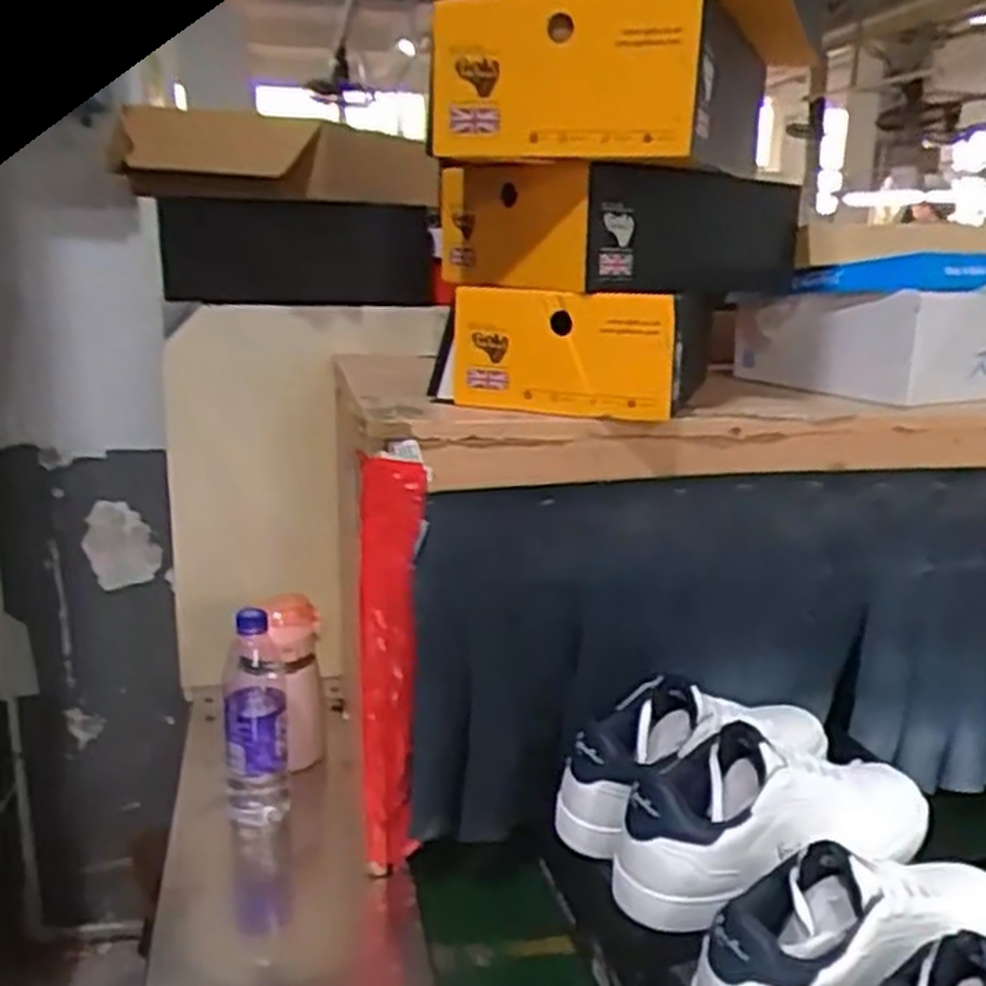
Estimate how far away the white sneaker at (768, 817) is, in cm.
76.4
